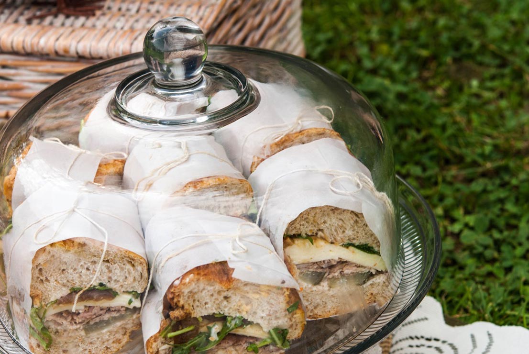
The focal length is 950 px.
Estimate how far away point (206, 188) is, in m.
0.609
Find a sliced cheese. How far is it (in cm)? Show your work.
Position in the image: (330, 253)
Endpoints: (285, 248), (383, 261)
Size in the image = sqrt((383 - 285)^2 + (261 - 248)^2) = 99 px
Actual size ≈ 6.5 cm
Distance from the camera = focal length * actual size / size in the image = 950 * 6.5 / 99 = 62.4 cm
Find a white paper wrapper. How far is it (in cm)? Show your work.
Position in the image: (50, 230)
Endpoints: (5, 271), (120, 195)
Size in the image = sqrt((120 - 5)^2 + (271 - 195)^2) = 138 px
Actual size ≈ 8.9 cm
Distance from the camera = focal length * actual size / size in the image = 950 * 8.9 / 138 = 61.3 cm
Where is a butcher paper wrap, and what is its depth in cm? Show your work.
Position in the image: (203, 248)
Endpoints: (148, 260), (272, 247)
Size in the image = sqrt((272 - 148)^2 + (260 - 247)^2) = 125 px
Actual size ≈ 7.9 cm
Distance from the camera = focal length * actual size / size in the image = 950 * 7.9 / 125 = 60.0 cm
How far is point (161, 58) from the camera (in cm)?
61.4
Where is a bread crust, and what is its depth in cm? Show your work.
Position in the image: (226, 294)
Endpoints: (166, 304), (303, 310)
Size in the image = sqrt((303 - 166)^2 + (310 - 304)^2) = 137 px
Actual size ≈ 8.6 cm
Distance from the camera = focal length * actual size / size in the image = 950 * 8.6 / 137 = 59.6 cm
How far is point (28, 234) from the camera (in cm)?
62.4
